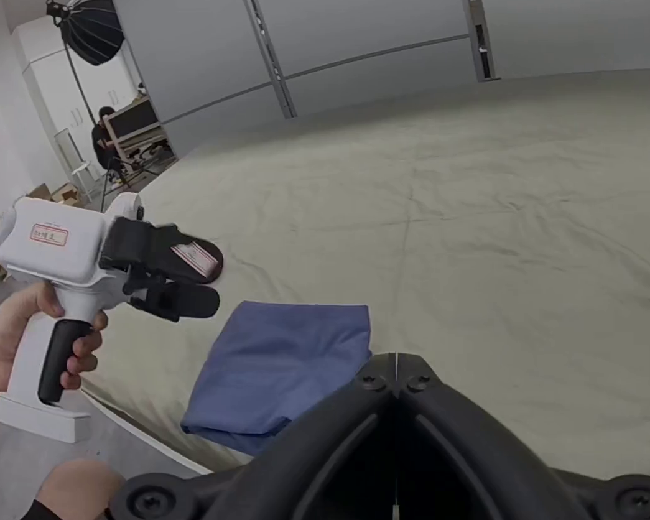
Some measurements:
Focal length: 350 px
[request] How far is the surface at [315, 292] from me, looking through this camera?
A) 89.6 centimeters B) 50.0 centimeters
[reply] B
[request] Estimate how far from the lens the surface at [177, 115] is.
A) 127.6 centimeters B) 202.8 centimeters C) 512.3 centimeters D) 322.4 centimeters
[reply] B
[request] is the surface at [273, 217] closer than 100 centimeters to the camera
A) Yes B) No
[reply] A
